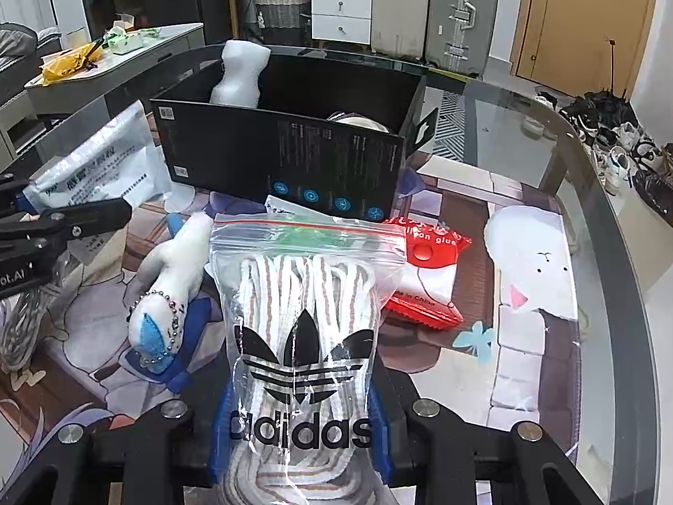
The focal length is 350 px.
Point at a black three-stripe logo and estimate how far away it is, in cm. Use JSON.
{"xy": [302, 375], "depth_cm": 9.8}
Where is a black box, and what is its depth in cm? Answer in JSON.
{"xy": [282, 149], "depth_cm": 20.7}
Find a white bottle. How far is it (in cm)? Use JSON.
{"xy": [244, 58], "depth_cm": 25.9}
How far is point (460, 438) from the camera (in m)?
0.066
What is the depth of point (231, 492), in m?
0.079
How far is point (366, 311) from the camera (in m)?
0.111
